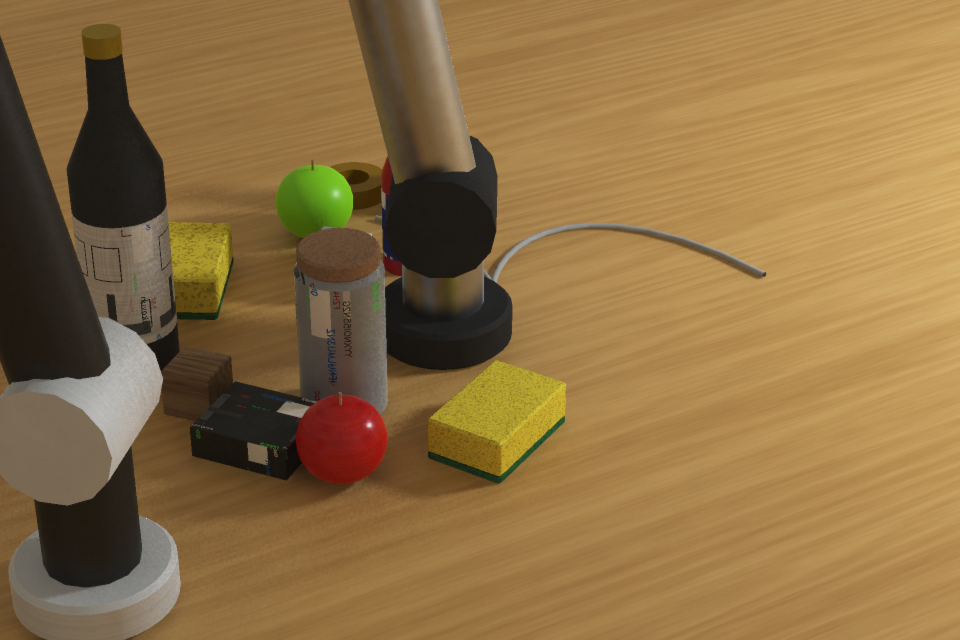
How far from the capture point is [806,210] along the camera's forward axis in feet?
6.263

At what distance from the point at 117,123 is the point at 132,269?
4.77 inches

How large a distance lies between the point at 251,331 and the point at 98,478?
1.449 ft

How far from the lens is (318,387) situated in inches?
61.59

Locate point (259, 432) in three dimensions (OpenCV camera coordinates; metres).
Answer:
(-0.171, 0.087, 1.530)

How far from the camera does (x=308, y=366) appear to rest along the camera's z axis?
5.122 feet

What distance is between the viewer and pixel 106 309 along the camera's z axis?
1599 millimetres

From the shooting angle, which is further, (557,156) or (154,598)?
(557,156)

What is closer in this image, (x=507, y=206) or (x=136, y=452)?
(x=136, y=452)

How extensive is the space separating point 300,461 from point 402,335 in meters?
0.166

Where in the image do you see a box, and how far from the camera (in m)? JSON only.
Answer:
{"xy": [251, 430], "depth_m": 1.532}

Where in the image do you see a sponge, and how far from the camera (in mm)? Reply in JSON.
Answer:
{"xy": [496, 421], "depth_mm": 1527}

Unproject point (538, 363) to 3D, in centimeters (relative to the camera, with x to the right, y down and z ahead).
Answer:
(5.0, 3.7, 167.0)

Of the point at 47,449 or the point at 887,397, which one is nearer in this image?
the point at 47,449

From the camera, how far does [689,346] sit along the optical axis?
1.695 m

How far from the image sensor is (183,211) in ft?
6.243

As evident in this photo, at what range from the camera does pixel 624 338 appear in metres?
1.705

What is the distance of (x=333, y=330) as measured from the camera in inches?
60.31
